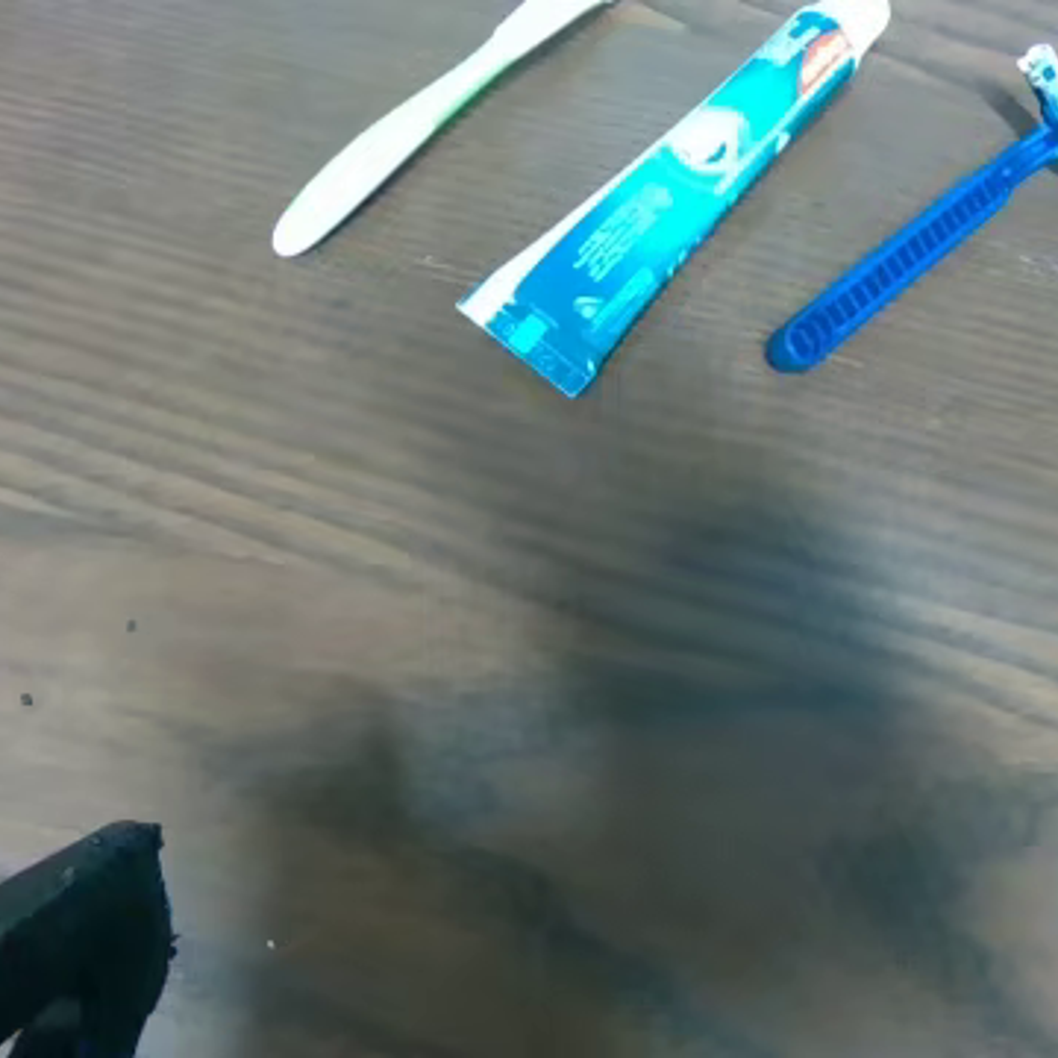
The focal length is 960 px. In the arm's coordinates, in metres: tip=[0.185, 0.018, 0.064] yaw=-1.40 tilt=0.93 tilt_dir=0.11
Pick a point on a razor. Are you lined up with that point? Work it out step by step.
Razor: pixel (921, 251)
Where the gripper would land if lowered straight down: (557, 927)
Gap right in the image ≈ 0.079 m
Gap up in the image ≈ 0.148 m
Image right, in the arm's axes = (cos(yaw), sin(yaw)) = (cos(-1.40), sin(-1.40)) = (0.170, -0.985)
Image up, in the arm's axes = (-sin(yaw), cos(yaw)) = (0.985, 0.170)
Move = gap right × image right + gap up × image up = 0.079 × (0.170, -0.985) + 0.148 × (0.985, 0.170) = (0.159, -0.053) m
Goal = tip + move = (0.185, 0.018) + (0.159, -0.053) = (0.344, -0.035) m
Length of the move = √(0.159² + (-0.053)²) = 0.168 m
Lined up (within 0.02 m)? 0.168 ≥ 0.02, so no
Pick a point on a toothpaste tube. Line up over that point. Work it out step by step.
Toothpaste tube: pixel (671, 195)
Where the gripper would land if lowered straight down: (557, 927)
Gap right in the image ≈ 0.019 m
Gap up in the image ≈ 0.153 m
Image right, in the arm's axes = (cos(yaw), sin(yaw)) = (cos(-1.40), sin(-1.40)) = (0.170, -0.985)
Image up, in the arm's axes = (-sin(yaw), cos(yaw)) = (0.985, 0.170)
Move = gap right × image right + gap up × image up = 0.019 × (0.170, -0.985) + 0.153 × (0.985, 0.170) = (0.154, 0.007) m
Goal = tip + move = (0.185, 0.018) + (0.154, 0.007) = (0.339, 0.025) m
Length of the move = √(0.154² + 0.007²) = 0.154 m
Lined up before the move (within 0.02 m)? 0.154 ≥ 0.02, so no
